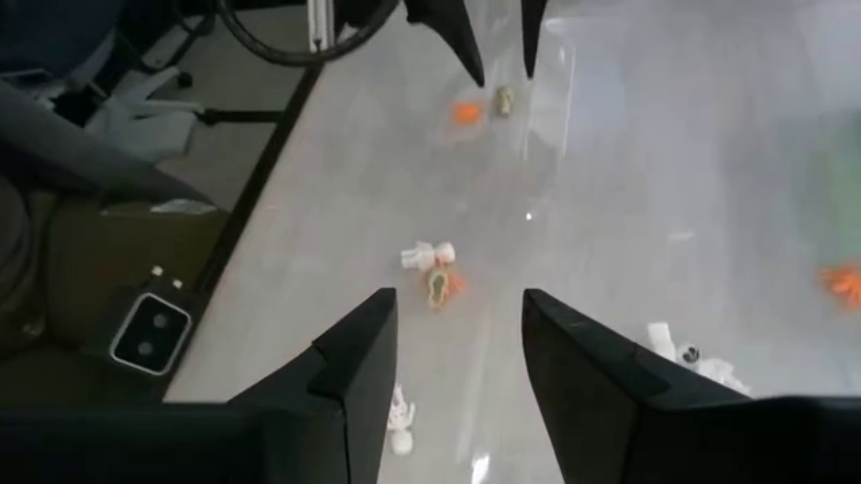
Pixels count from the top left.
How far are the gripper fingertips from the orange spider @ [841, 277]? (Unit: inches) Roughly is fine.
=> approximately 10 in
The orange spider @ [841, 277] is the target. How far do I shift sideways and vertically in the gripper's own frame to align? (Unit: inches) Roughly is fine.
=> right 8 in and down 2 in
